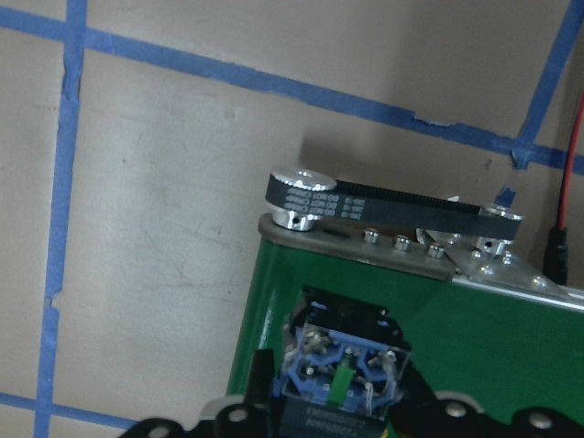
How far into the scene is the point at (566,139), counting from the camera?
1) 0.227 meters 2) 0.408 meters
1
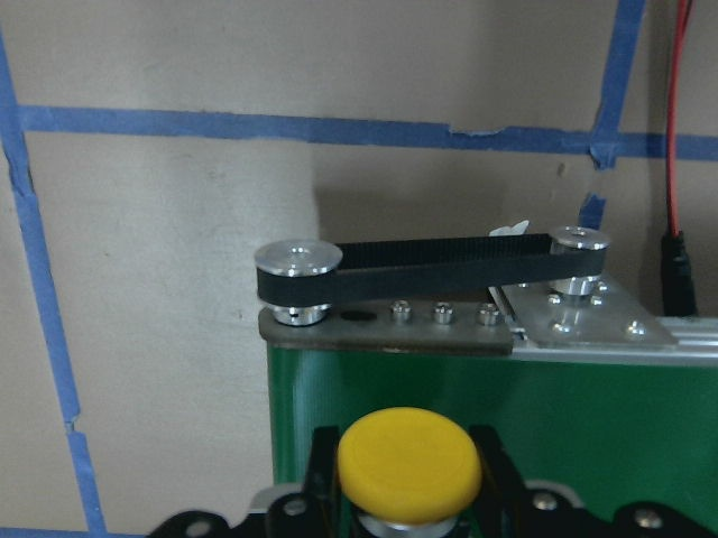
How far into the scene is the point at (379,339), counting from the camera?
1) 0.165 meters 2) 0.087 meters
1
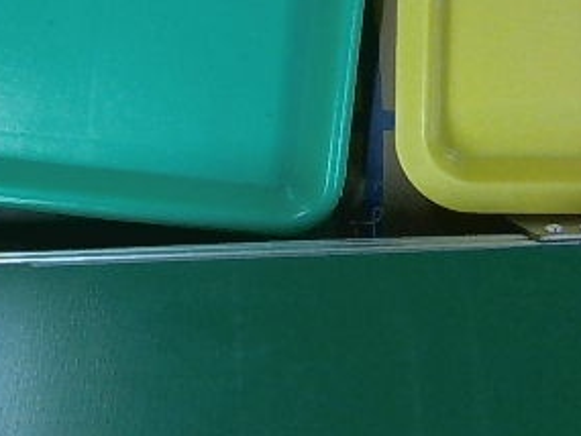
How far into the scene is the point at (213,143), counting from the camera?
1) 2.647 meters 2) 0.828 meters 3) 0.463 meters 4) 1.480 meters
3
